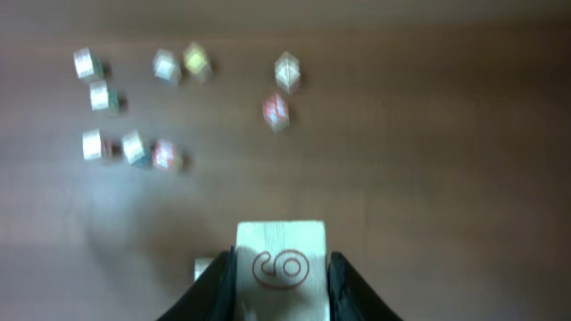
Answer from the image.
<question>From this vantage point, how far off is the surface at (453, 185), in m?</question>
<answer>0.43 m</answer>
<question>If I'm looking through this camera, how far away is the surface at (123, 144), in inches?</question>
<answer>19 in</answer>
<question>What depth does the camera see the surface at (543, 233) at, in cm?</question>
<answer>40 cm</answer>
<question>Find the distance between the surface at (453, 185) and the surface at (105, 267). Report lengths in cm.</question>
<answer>54 cm</answer>
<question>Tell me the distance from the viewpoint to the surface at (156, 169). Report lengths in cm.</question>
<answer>47 cm</answer>
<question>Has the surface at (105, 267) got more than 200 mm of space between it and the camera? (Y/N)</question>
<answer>Y</answer>
